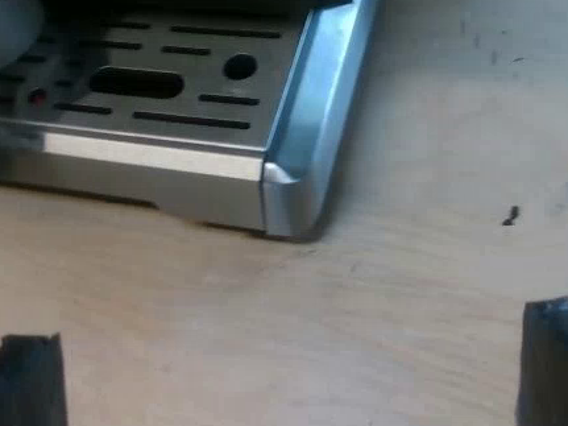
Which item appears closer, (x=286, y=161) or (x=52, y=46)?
(x=286, y=161)

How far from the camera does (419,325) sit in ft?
1.301

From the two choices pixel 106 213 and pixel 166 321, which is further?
pixel 106 213

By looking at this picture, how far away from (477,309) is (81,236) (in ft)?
0.725

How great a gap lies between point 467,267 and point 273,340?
0.343 ft

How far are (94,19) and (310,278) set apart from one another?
201mm

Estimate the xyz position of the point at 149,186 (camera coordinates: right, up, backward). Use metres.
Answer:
(-0.071, 0.014, -0.423)

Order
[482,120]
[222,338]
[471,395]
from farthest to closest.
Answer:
[482,120]
[222,338]
[471,395]

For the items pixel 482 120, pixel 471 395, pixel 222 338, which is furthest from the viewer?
pixel 482 120

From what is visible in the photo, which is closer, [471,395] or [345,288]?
[471,395]

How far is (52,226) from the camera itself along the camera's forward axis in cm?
46.5

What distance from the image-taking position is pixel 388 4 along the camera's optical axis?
1.697 feet

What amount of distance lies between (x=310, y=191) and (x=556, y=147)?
5.54 inches

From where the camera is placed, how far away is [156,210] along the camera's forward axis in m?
0.460

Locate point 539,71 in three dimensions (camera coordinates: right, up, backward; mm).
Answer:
(148, 82, -468)

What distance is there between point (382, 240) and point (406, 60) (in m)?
0.127

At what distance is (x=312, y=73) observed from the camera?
16.66 inches

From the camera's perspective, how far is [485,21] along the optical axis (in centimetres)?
49.5

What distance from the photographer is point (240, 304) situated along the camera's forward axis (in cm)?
41.8

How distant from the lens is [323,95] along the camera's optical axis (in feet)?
1.369

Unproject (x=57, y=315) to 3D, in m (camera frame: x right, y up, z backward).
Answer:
(-0.121, -0.055, -0.432)

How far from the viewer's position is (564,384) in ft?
0.324

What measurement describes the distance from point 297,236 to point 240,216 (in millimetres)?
35
